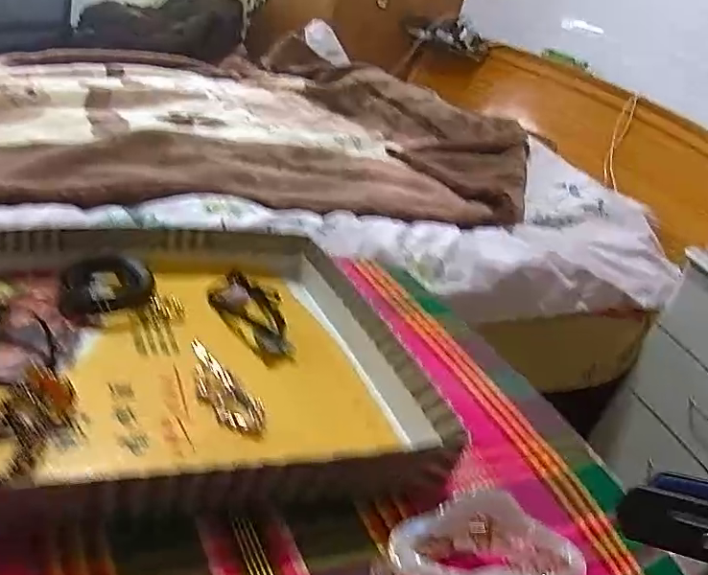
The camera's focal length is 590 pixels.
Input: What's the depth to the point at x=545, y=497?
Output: The point at x=545, y=497 sits about 31.0 cm away.
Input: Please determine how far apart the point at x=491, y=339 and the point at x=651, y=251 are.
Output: Straight line: 53.5 cm.
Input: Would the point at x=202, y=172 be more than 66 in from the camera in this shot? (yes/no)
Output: no
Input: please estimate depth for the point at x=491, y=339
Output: 89.4 cm.
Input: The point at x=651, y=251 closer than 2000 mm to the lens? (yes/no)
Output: yes
